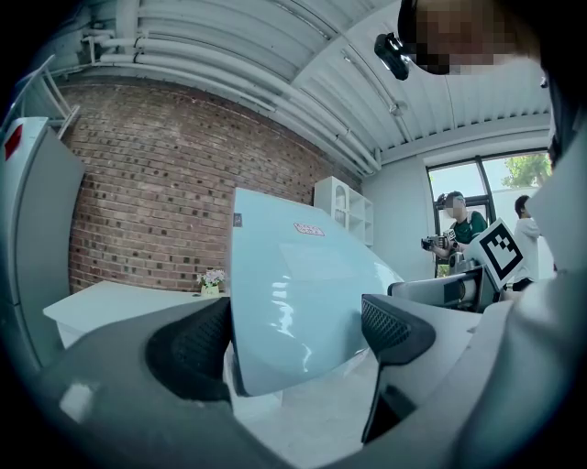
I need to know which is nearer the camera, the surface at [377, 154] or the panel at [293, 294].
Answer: panel at [293, 294]
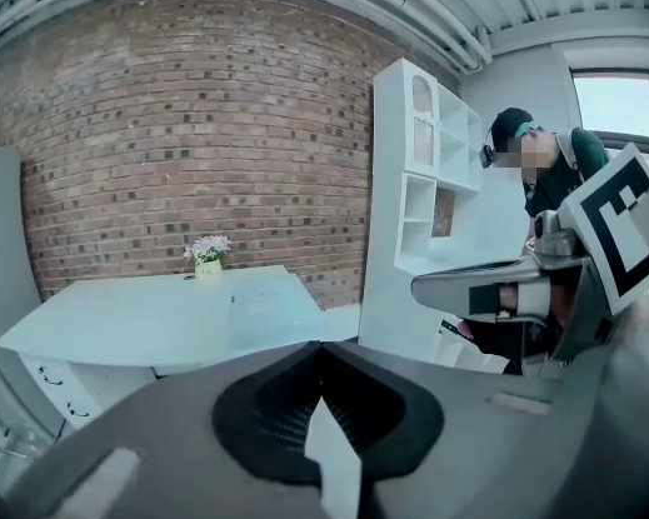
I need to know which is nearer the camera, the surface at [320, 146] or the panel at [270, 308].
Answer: panel at [270, 308]
